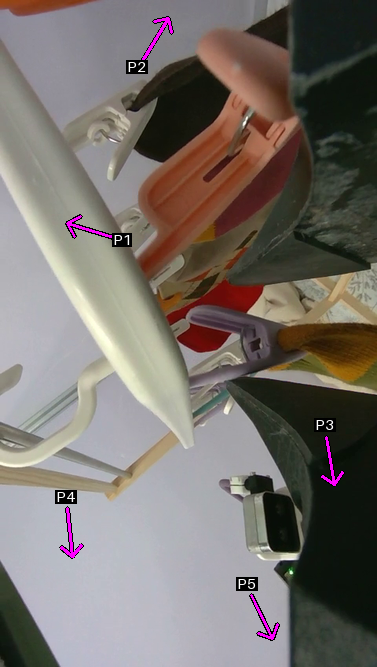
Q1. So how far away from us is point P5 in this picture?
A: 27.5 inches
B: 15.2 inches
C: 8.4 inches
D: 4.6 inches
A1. A

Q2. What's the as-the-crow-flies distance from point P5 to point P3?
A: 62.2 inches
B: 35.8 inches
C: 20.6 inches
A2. B

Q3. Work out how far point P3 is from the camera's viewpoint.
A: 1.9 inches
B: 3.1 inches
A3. A

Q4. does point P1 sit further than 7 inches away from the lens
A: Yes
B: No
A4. B

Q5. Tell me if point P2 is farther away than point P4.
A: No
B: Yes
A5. A

